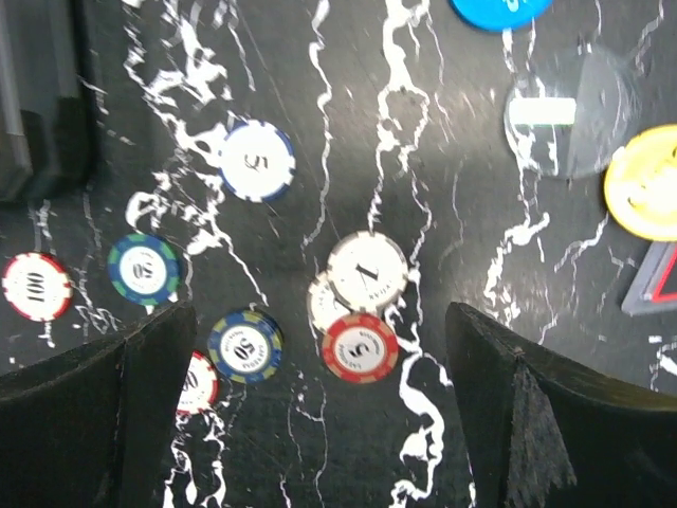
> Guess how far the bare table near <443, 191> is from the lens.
8.9 in
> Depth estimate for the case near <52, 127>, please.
8.2 in
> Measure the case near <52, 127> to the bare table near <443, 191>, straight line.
7.3 in
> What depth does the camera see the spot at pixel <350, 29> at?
8.5 in
